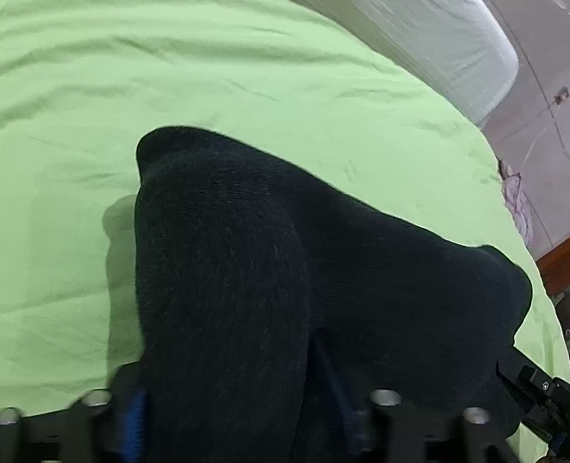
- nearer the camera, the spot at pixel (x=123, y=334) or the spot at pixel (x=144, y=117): The spot at pixel (x=123, y=334)
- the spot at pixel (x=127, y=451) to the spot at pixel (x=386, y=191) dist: 10 inches
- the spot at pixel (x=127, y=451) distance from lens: 2 inches
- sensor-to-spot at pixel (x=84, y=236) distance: 5 inches
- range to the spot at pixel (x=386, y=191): 10 inches
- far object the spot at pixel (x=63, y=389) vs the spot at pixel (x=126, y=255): The spot at pixel (x=126, y=255)
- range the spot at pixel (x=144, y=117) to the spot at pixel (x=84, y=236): 3 inches
